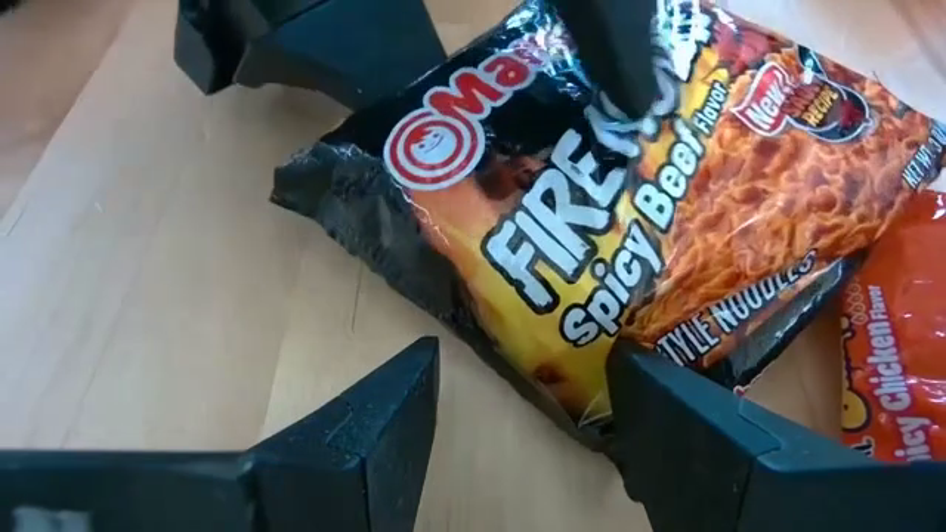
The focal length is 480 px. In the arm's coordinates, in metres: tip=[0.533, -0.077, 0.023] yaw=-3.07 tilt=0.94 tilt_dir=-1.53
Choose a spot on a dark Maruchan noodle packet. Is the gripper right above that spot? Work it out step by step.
Dark Maruchan noodle packet: pixel (577, 228)
Spot straight below the gripper: (521, 354)
Offset right in the image ~ 0.010 m
Offset up in the image ~ 0.020 m
Image right, in the arm's axes = (cos(yaw), sin(yaw)) = (cos(-3.07), sin(-3.07)) = (-0.997, -0.072)
Image up, in the arm's axes = (-sin(yaw), cos(yaw)) = (0.072, -0.997)
Move = offset right * image right + offset up * image up = 0.010 * (-0.997, -0.072) + 0.020 * (0.072, -0.997) = (-0.009, -0.021) m
Target = tip + move = (0.533, -0.077) + (-0.009, -0.021) = (0.524, -0.098) m
Length of the move = sqrt((-0.009)**2 + (-0.021)**2) = 0.023 m
Lined up (within 0.02 m)? 0.023 >= 0.02, so no
